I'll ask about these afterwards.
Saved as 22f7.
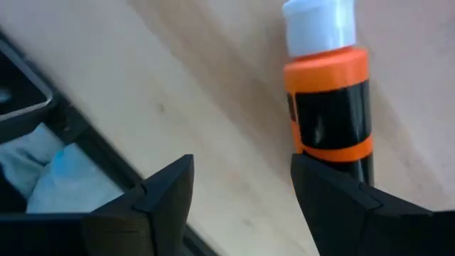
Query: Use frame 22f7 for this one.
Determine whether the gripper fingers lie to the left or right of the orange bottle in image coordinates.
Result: left
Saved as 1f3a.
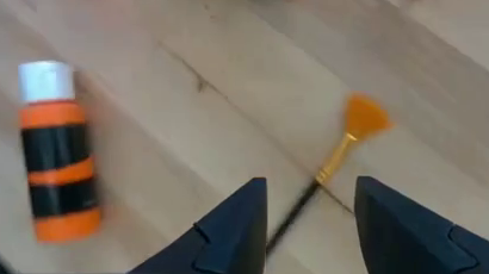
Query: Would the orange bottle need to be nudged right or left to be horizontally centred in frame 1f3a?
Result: right
